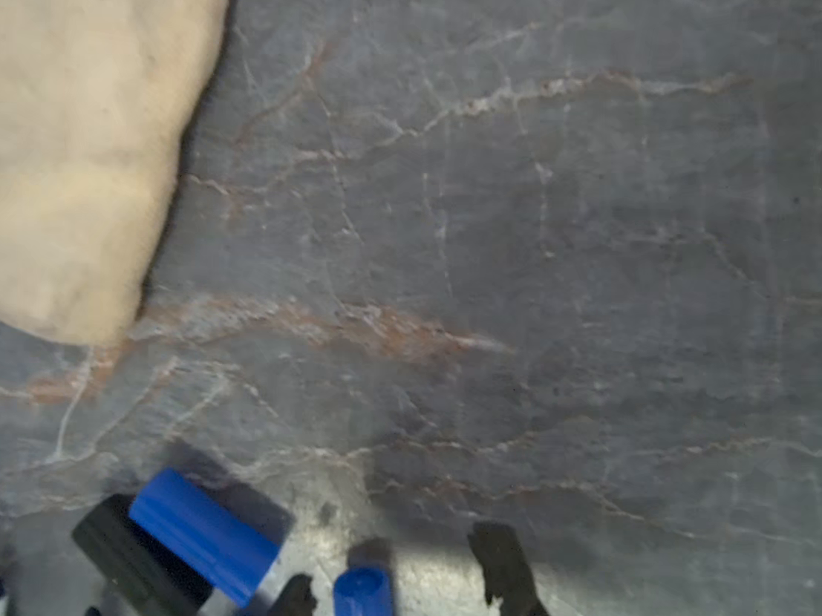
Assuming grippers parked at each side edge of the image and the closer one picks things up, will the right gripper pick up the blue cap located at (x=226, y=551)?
no
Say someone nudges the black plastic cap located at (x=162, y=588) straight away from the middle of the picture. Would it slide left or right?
left
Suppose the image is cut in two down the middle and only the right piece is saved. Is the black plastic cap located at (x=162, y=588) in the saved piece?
no
